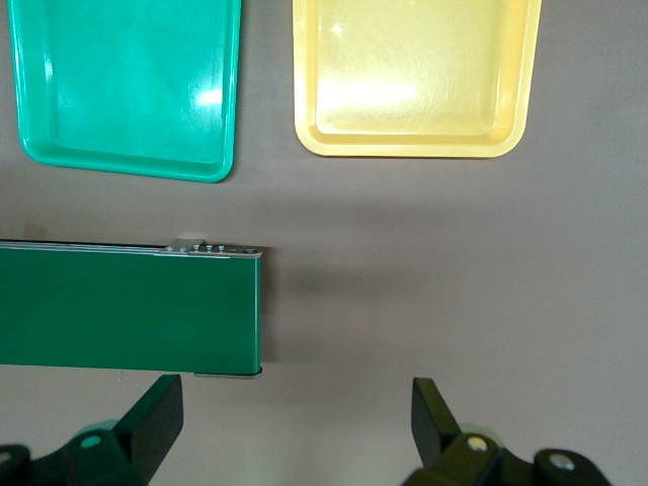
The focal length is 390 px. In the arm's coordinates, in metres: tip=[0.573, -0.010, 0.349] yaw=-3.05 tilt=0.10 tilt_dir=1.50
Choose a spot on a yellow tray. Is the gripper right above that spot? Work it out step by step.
Yellow tray: pixel (410, 76)
Spot straight below the gripper: (319, 233)
Offset right in the image ≈ 0.110 m
Offset up in the image ≈ 0.188 m
Image right, in the arm's axes = (cos(yaw), sin(yaw)) = (cos(-3.05), sin(-3.05)) = (-0.996, -0.091)
Image up, in the arm's axes = (-sin(yaw), cos(yaw)) = (0.091, -0.996)
Move = offset right * image right + offset up * image up = 0.110 * (-0.996, -0.091) + 0.188 * (0.091, -0.996) = (-0.092, -0.197) m
Goal = tip + move = (0.573, -0.010) + (-0.092, -0.197) = (0.481, -0.207) m
Distance to move = sqrt((-0.092)^2 + (-0.197)^2) = 0.217 m
Lined up (within 0.02 m)? 0.217 >= 0.02, so no
